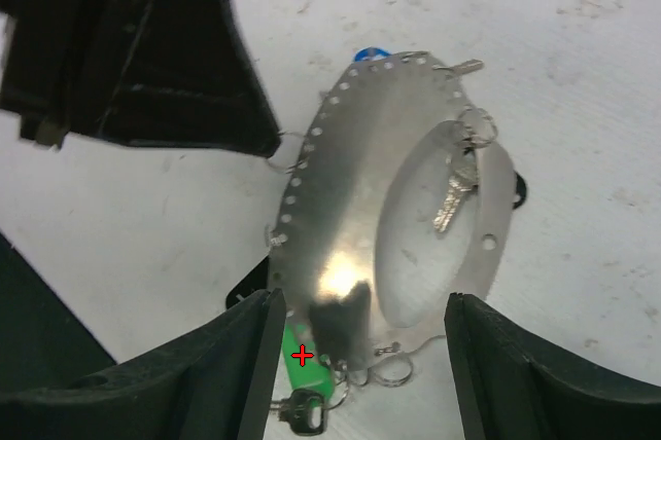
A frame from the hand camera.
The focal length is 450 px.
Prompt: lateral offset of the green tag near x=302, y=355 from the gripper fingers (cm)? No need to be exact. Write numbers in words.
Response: Three centimetres left.

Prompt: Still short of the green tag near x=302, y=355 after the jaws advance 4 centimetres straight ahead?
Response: No.

